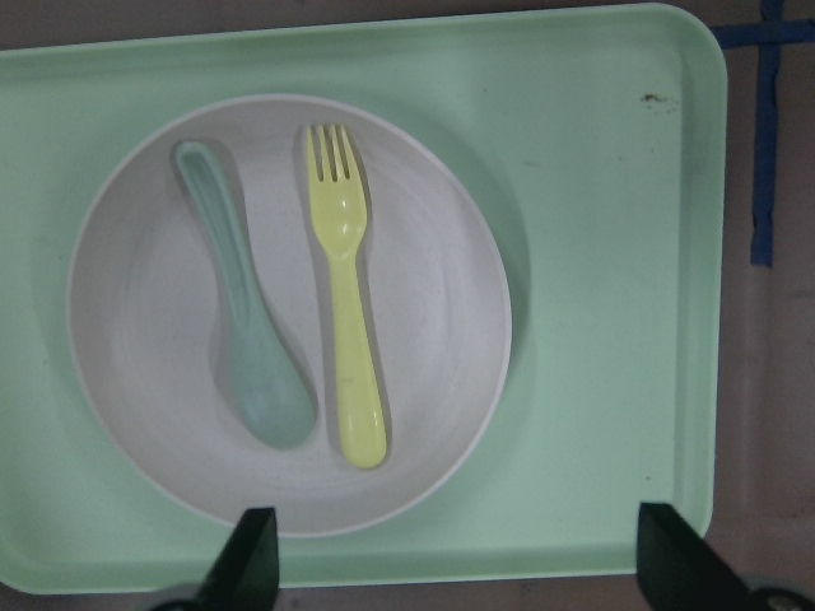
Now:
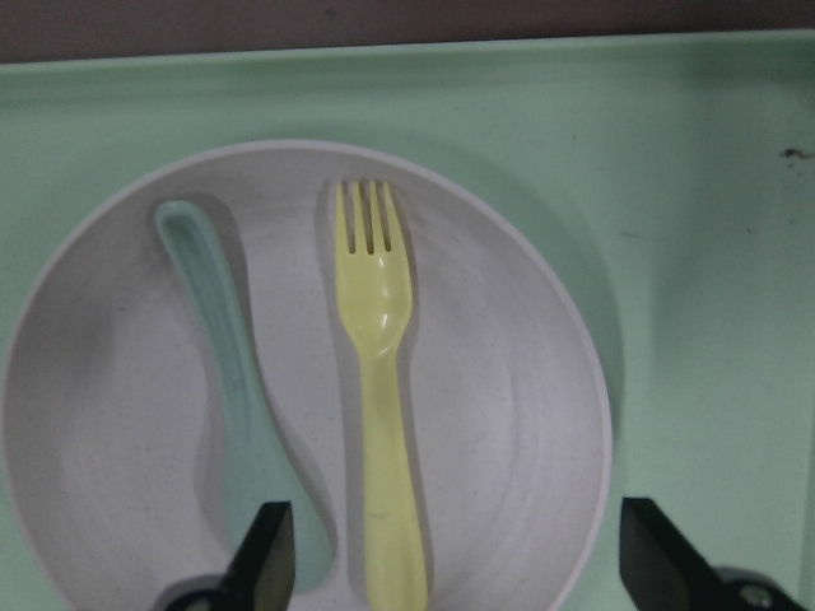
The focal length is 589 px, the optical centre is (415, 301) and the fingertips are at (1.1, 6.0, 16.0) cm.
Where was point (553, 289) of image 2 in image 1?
[465, 202]
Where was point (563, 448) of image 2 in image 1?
[482, 326]
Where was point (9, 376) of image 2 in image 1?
[72, 281]
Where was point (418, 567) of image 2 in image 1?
[378, 420]
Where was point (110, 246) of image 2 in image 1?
[143, 178]
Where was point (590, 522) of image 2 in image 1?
[498, 377]
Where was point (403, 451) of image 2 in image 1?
[363, 333]
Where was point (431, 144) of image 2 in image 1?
[377, 97]
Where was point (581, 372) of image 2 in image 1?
[490, 266]
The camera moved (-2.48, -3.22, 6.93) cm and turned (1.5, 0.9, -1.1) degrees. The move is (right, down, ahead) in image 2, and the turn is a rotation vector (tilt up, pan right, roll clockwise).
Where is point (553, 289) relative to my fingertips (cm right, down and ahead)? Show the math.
Same point in image 1: (465, 202)
Lens distortion: small
With the camera's turn undone = (465, 202) rotated by (-1.5, -0.9, 1.1) degrees = (457, 219)
Shift in x = 457 - 553 = -96 px
Pixels from centre = 457 - 415 = 42 px
Depth = (focal length * move right - pixels from centre * move ahead) / shift = (589 * (-2.48) - 42 * 6.93) / (-96) = (-1460.72 - 291.06) / (-96) = -1751.78 / (-96) = 18.2 cm
Right of the camera = (x - centre x) * depth / focal length = (553 - 415) * 18.2 / 589 = 4.3 cm
Down from the camera = (y - centre y) * depth / focal length = (289 - 301) * 18.2 / 589 = -0.4 cm
From the fingertips = (right, down, depth) - fingertips = (4.3, -0.4, 18.2) - (1.1, 6.0, 16.0) = (3.2, -6.4, 2.2) cm
Is that point where the fingertips would close? no
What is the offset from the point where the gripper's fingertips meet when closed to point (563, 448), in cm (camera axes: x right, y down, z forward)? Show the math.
Same point in image 1: (482, 326)
Lens distortion: small
With the camera's turn undone = (482, 326) rotated by (-1.5, -0.9, 1.1) degrees = (472, 343)
Shift in y = 343 - 448 = -105 px
Pixels from centre = 343 - 301 = 42 px
Depth = (focal length * move down - pixels from centre * move ahead) / shift = (589 * (-3.22) - 42 * 6.93) / (-105) = (-1896.58 - 291.06) / (-105) = -2187.64 / (-105) = 20.8 cm
Right of the camera = (x - centre x) * depth / focal length = (563 - 415) * 20.8 / 589 = 5.2 cm
Down from the camera = (y - centre y) * depth / focal length = (448 - 301) * 20.8 / 589 = 5.2 cm
From the fingertips = (right, down, depth) - fingertips = (5.2, 5.2, 20.8) - (1.1, 6.0, 16.0) = (4.1, -0.8, 4.8) cm
Is that point where the fingertips would close? no
